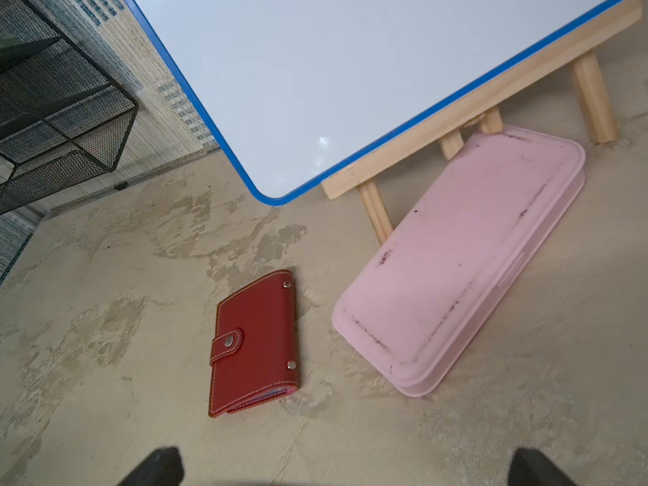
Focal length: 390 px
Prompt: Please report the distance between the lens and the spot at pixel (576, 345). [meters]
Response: about 0.227 meters

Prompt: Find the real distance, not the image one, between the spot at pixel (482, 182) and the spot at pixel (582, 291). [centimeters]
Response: about 9.6 centimeters

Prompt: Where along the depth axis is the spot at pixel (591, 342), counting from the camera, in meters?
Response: about 0.224 meters

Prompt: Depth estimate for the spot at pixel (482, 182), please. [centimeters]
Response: about 28.7 centimeters

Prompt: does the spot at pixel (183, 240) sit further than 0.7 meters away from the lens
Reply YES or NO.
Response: NO

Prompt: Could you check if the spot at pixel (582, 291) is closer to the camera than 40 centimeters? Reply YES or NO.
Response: YES

